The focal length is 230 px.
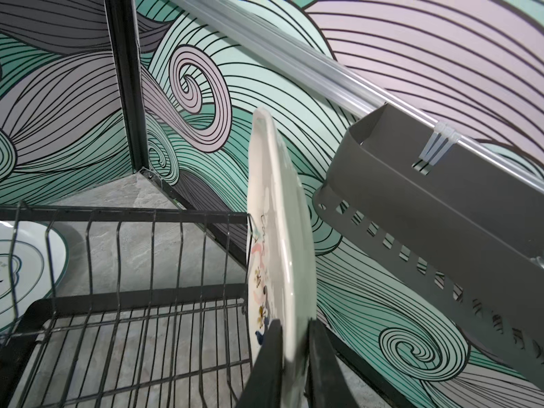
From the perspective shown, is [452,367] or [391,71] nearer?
[391,71]

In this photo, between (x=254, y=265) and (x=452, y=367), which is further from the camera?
(x=452, y=367)

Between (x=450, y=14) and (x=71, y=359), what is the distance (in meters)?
0.58

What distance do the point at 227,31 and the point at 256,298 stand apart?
0.988ft

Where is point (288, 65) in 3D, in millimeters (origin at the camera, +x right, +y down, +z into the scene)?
(21, -150, 263)

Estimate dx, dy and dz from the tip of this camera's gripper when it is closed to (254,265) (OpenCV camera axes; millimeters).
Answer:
(-20, -6, 80)

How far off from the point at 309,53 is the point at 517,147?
22.6 centimetres

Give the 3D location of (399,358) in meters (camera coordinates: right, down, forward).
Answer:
(0.233, 0.263, 0.398)

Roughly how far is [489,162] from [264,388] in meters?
0.24

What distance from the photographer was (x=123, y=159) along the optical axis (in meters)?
0.61

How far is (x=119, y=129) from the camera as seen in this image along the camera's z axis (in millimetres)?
564

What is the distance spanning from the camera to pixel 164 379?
33.7cm

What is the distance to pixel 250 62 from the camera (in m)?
0.33

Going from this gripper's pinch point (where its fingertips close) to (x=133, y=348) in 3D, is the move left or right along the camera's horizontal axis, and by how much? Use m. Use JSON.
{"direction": "left", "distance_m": 0.212}

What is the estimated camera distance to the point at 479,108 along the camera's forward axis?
0.653 ft

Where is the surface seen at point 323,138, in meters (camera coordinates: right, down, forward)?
(0.075, -0.086, 0.315)

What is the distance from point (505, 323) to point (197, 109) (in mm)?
488

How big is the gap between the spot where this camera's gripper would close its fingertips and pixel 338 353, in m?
0.43

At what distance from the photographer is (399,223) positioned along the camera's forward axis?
0.13 meters

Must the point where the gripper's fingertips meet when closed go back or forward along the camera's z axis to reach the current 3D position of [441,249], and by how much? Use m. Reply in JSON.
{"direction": "forward", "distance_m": 0.029}

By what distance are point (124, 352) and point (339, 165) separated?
402 mm

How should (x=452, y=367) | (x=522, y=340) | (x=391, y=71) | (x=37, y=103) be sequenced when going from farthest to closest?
(x=37, y=103) → (x=452, y=367) → (x=391, y=71) → (x=522, y=340)

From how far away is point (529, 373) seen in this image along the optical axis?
0.13m

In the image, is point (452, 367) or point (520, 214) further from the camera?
point (452, 367)

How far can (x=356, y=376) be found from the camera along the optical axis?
40.6 centimetres

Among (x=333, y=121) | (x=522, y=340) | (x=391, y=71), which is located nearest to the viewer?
(x=522, y=340)

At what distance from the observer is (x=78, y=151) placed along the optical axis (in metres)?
0.53
